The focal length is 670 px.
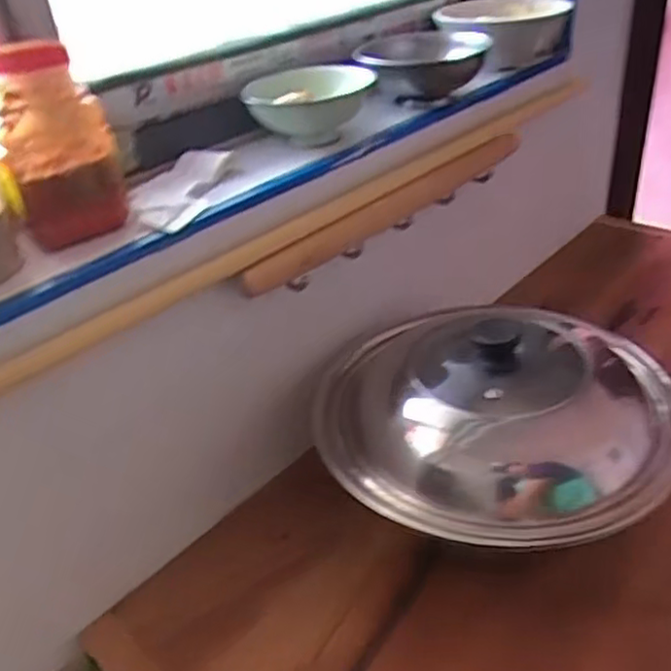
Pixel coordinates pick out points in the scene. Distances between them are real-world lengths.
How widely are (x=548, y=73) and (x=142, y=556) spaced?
2.559 ft

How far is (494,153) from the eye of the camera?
818 millimetres

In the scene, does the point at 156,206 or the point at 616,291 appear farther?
the point at 616,291

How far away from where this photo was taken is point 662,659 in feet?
1.729

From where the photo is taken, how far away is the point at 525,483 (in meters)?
0.542

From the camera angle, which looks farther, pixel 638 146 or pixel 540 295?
pixel 638 146

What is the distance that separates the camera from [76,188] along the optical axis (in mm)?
505

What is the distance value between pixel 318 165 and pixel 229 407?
26.0cm

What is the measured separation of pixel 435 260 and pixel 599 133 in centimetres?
31.2

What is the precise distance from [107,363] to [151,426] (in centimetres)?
8.6

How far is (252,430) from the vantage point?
727 mm

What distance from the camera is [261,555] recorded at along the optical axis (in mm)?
653

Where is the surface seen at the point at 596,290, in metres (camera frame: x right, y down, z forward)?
(0.395, -0.068, 1.009)

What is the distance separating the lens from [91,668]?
591 mm

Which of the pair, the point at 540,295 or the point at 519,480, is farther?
the point at 540,295

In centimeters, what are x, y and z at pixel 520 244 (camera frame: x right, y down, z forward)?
(30.5, -15.0, 109.9)

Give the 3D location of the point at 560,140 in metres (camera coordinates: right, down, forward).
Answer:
(0.322, -0.279, 0.955)

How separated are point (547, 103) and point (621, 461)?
53.2 centimetres

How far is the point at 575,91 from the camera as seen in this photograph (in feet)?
3.057

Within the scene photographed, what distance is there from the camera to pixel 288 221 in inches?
23.80

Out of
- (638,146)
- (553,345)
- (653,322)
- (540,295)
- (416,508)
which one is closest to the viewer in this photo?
(416,508)

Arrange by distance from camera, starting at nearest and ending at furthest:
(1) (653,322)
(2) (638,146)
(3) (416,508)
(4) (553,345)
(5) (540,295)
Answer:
(3) (416,508), (4) (553,345), (1) (653,322), (5) (540,295), (2) (638,146)

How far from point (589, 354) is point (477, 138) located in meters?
0.289
